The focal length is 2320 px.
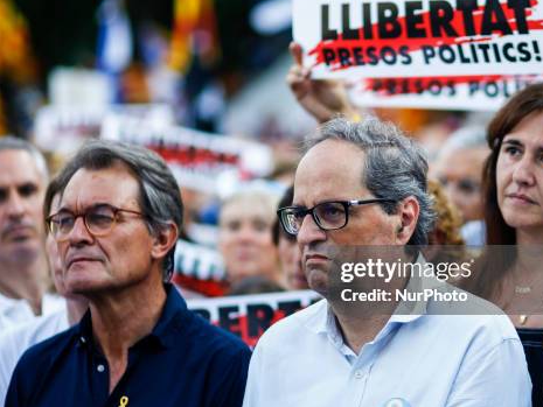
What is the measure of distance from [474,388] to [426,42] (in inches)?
126

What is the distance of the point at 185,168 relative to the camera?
16.7 meters

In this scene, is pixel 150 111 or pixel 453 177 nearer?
pixel 453 177

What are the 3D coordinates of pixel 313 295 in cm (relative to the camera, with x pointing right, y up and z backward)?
(17, -37, -937)

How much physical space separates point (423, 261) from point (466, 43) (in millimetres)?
2277

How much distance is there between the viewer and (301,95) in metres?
9.62

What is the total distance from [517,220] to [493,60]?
1.28m

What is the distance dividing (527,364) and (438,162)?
610cm

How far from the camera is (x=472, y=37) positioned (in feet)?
29.9

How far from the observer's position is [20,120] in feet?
130

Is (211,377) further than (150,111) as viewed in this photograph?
No

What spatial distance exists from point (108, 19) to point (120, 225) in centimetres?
3619

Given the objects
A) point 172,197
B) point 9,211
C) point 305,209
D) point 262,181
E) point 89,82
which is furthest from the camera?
point 89,82

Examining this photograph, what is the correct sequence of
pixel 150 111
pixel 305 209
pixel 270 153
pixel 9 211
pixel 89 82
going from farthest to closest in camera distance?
1. pixel 89 82
2. pixel 270 153
3. pixel 150 111
4. pixel 9 211
5. pixel 305 209

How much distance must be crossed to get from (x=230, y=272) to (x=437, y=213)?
4765 mm

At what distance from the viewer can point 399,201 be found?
22.9 ft

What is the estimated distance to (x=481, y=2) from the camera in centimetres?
903

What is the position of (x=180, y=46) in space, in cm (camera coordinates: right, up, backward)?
(-144, 249, -3657)

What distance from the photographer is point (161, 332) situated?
7672 mm

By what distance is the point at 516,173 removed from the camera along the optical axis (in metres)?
8.00

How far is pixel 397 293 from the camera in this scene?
6.86 metres

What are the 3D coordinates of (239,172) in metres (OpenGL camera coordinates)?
(-0.24, 0.24, -17.52)

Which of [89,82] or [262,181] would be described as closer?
[262,181]
